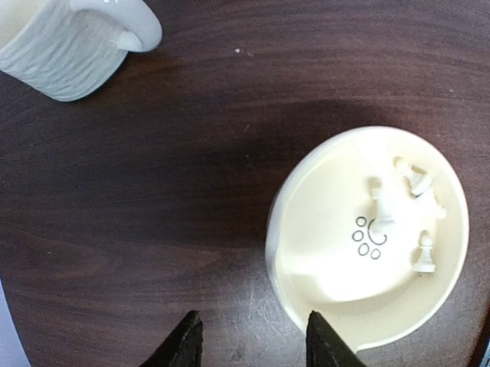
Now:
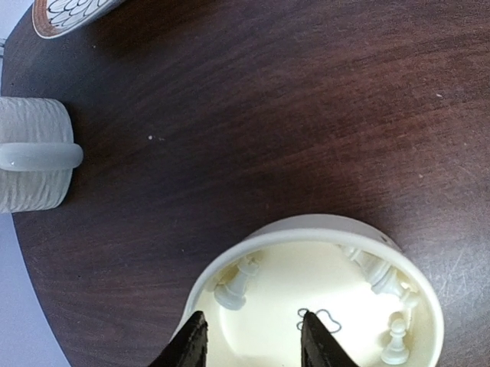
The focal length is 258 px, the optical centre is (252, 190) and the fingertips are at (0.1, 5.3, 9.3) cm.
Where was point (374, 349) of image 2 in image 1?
[405, 270]
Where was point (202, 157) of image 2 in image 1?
[289, 78]
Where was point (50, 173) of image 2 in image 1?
[106, 49]
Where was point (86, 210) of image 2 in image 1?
[123, 107]
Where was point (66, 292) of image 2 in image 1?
[44, 211]
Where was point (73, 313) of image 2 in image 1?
[44, 240]
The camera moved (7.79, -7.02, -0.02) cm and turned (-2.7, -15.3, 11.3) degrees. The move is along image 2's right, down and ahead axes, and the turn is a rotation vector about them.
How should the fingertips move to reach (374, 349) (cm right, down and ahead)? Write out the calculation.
Match in image 1: (405, 270)
Lens distortion: too large to triangulate
Estimated depth ≈ 11.5 cm
Right of the camera ≈ 6.9 cm
Down from the camera ≈ 8.9 cm
Offset = (right, down, depth) − fingertips = (6.9, 8.9, 11.5) − (0.1, 5.3, 9.3) = (6.8, 3.6, 2.2) cm
Between the fingers? no
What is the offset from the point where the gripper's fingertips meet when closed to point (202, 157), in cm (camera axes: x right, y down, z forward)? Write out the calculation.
Match in image 1: (289, 78)
Lens distortion: small
With the camera's turn undone = (289, 78) rotated by (2.7, 15.3, -11.3) degrees = (338, 42)
Parallax in x = 338 − 202 = 136 px
Pixels from centre = 338 − 252 = 86 px
Depth = (focal length × move right − pixels from centre × move ahead) ÷ parallax = (258 × 7.79 − 86 × (-0.02)) ÷ 136 = (2009.82 − (-1.72)) ÷ 136 = 2011.54 ÷ 136 = 14.8 cm
Right of the camera = (x − centre x) × depth ÷ focal length = (202 − 252) × 14.8 ÷ 258 = -2.9 cm
Down from the camera = (y − centre y) × depth ÷ focal length = (157 − 190) × 14.8 ÷ 258 = -1.9 cm
Offset = (right, down, depth) − fingertips = (-2.9, -1.9, 14.8) − (0.1, 5.3, 9.3) = (-3.0, -7.2, 5.5) cm
Between the fingers? no
